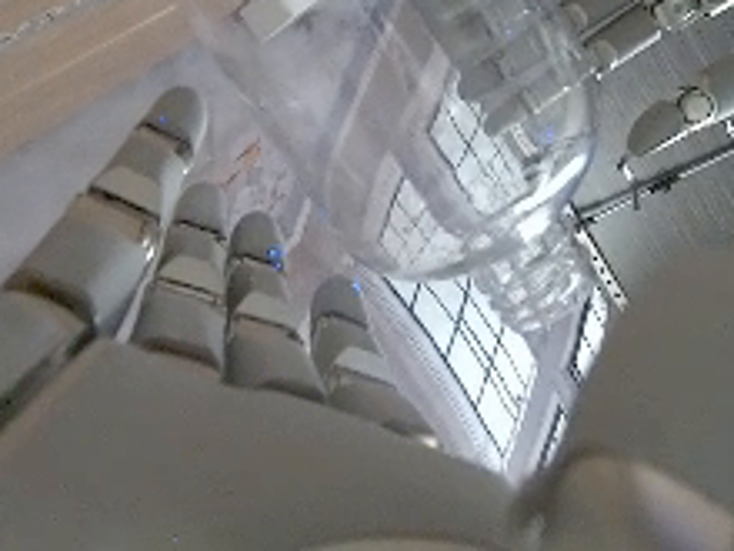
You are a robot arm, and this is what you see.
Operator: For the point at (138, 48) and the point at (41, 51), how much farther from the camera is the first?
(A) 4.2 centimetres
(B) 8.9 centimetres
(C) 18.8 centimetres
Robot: C
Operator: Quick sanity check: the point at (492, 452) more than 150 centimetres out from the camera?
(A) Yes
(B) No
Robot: B
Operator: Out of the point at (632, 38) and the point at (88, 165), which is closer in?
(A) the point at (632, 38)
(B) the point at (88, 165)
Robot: A
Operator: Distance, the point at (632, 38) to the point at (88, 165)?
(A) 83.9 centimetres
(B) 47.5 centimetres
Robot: B
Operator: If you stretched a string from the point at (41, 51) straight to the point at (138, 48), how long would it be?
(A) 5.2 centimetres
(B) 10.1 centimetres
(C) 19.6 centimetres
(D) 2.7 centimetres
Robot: C
